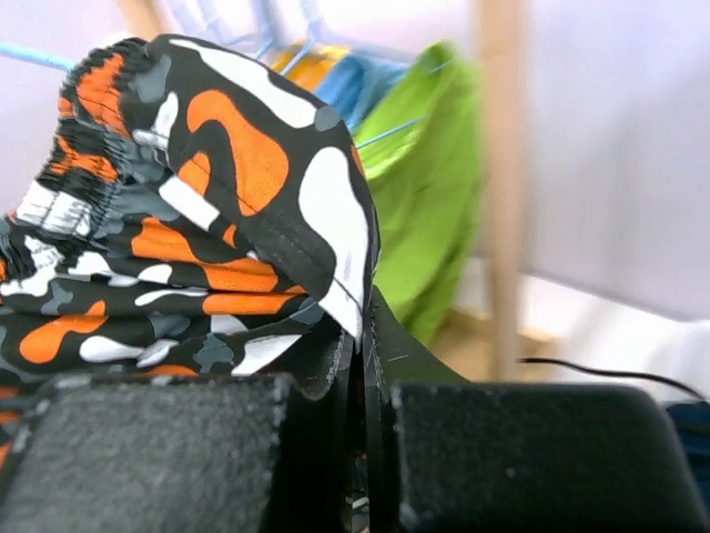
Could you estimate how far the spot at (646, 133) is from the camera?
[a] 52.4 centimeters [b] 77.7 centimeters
a
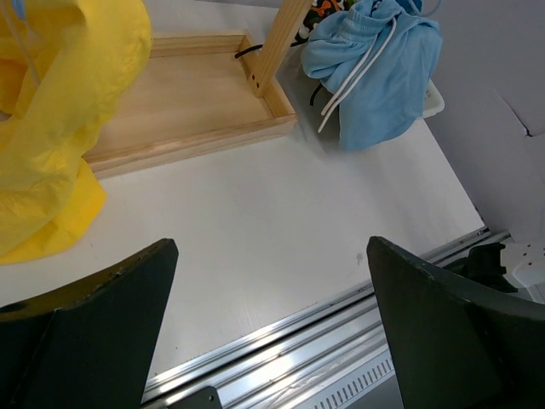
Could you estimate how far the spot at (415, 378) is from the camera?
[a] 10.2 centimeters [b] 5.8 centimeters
a
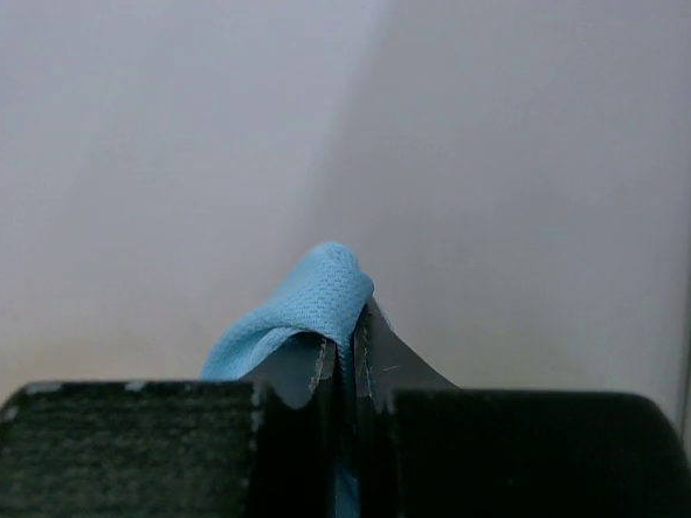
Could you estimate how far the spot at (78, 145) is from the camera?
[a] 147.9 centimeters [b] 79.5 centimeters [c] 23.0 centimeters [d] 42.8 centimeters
d
